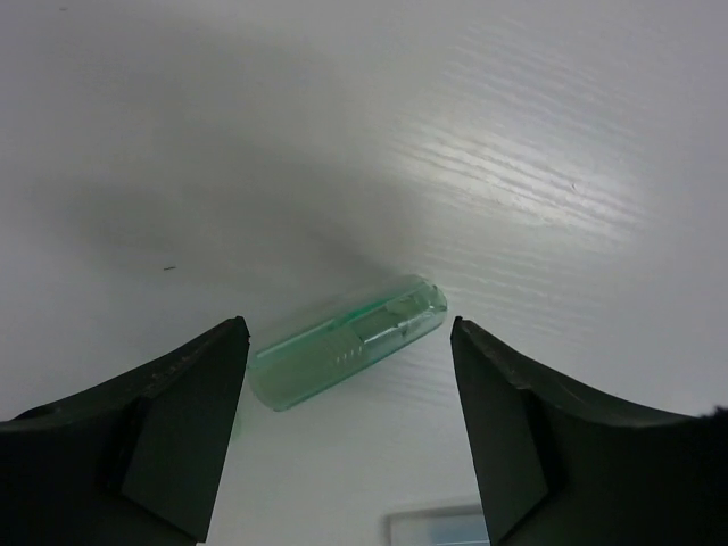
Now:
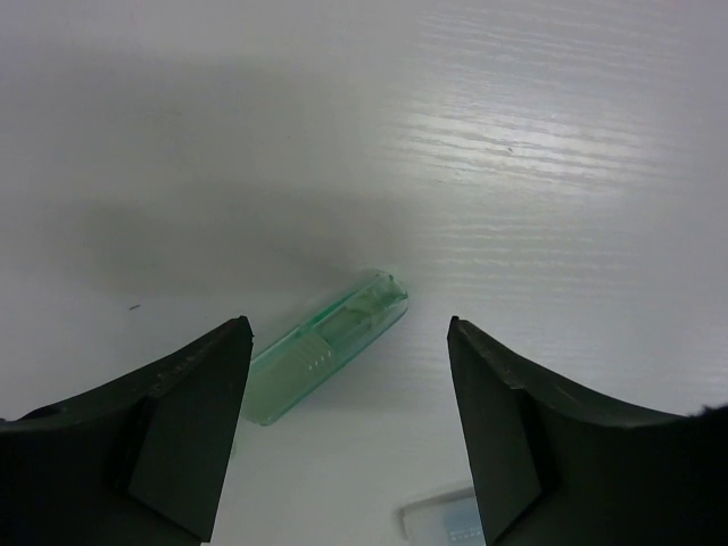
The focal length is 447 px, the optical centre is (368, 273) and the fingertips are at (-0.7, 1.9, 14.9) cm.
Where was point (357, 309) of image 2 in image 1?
[396, 312]
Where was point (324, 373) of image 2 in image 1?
[352, 367]
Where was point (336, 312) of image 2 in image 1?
[374, 311]
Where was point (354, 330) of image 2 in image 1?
[388, 331]
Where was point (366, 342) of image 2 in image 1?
[400, 345]
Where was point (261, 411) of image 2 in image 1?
[277, 396]
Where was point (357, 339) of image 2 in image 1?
[390, 340]
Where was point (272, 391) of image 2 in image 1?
[294, 378]
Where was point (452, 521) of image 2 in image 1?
[438, 536]
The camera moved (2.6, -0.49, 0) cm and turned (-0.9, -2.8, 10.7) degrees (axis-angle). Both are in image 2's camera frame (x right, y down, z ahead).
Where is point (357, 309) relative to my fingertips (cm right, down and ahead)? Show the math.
Match in image 1: (396, 312)
Lens distortion: small
Without the rotation = (396, 312) rotated by (0.9, 2.8, -10.7) degrees = (424, 297)
Shift in x = 424 - 357 = 67 px
Pixels from centre = 424 - 368 = 56 px
Depth = (focal length * move right - pixels from centre * move ahead) / shift = (447 * 2.6 - 56 * 0) / 67 = (1162.2 - 0) / 67 = 1162.2 / 67 = 17.3 cm
Right of the camera = (x - centre x) * depth / focal length = (357 - 368) * 17.3 / 447 = -0.4 cm
Down from the camera = (y - centre y) * depth / focal length = (309 - 273) * 17.3 / 447 = 1.4 cm
Offset = (right, down, depth) - fingertips = (-0.4, 1.4, 17.3) - (-0.7, 1.9, 14.9) = (0.3, -0.5, 2.4) cm
Between the fingers? no
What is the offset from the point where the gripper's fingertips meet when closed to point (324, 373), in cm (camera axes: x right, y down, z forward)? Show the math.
Match in image 1: (352, 367)
Lens distortion: small
Without the rotation = (352, 367) rotated by (0.9, 2.8, -10.7) degrees = (391, 359)
Shift in x = 391 - 324 = 67 px
Pixels from centre = 391 - 368 = 23 px
Depth = (focal length * move right - pixels from centre * move ahead) / shift = (447 * 2.6 - 23 * 0) / 67 = (1162.2 - 0) / 67 = 1162.2 / 67 = 17.3 cm
Right of the camera = (x - centre x) * depth / focal length = (324 - 368) * 17.3 / 447 = -1.7 cm
Down from the camera = (y - centre y) * depth / focal length = (373 - 273) * 17.3 / 447 = 3.9 cm
Offset = (right, down, depth) - fingertips = (-1.7, 3.9, 17.3) - (-0.7, 1.9, 14.9) = (-1.0, 2.0, 2.4) cm
Between the fingers? no
